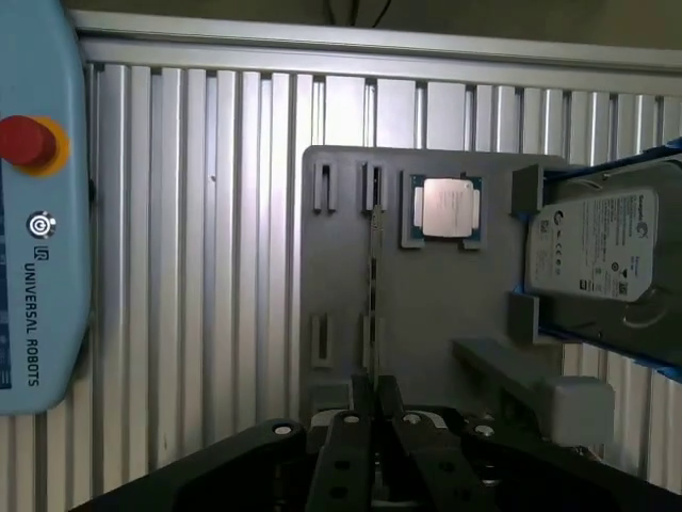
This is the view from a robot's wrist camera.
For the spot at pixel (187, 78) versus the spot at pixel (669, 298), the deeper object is the spot at pixel (187, 78).
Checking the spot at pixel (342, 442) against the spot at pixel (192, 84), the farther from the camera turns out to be the spot at pixel (192, 84).
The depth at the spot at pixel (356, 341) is 315 mm.
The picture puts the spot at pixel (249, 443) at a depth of 93 mm.
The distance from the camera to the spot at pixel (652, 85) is 340 mm.
